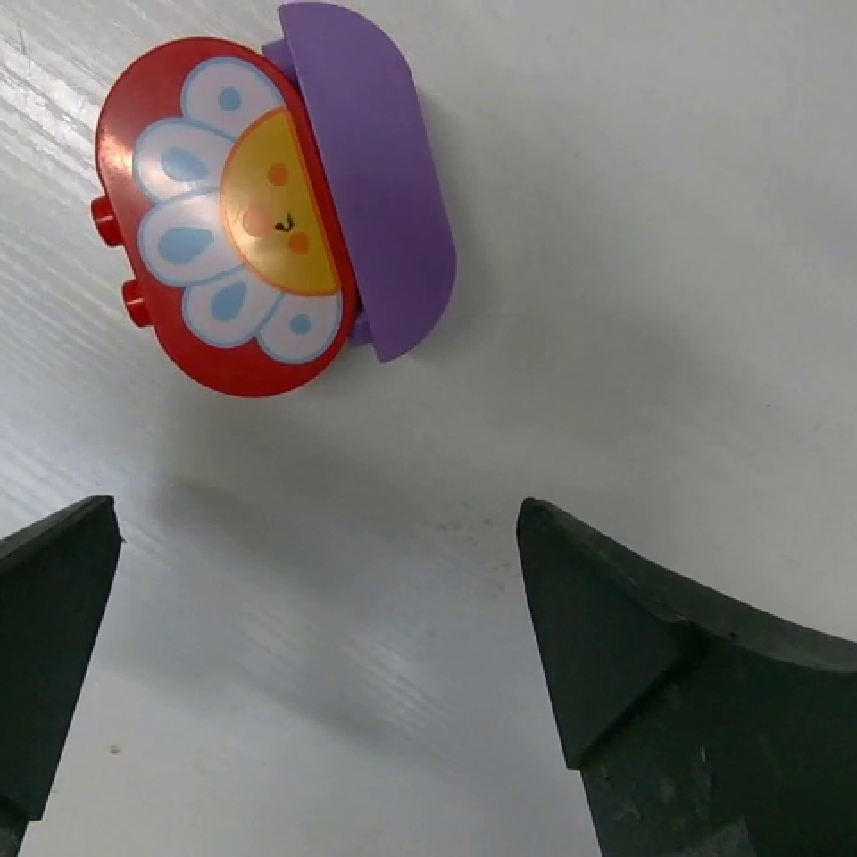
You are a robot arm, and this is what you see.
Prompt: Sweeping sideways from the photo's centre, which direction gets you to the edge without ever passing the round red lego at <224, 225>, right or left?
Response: right

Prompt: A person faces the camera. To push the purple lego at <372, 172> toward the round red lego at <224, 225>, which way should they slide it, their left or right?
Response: right

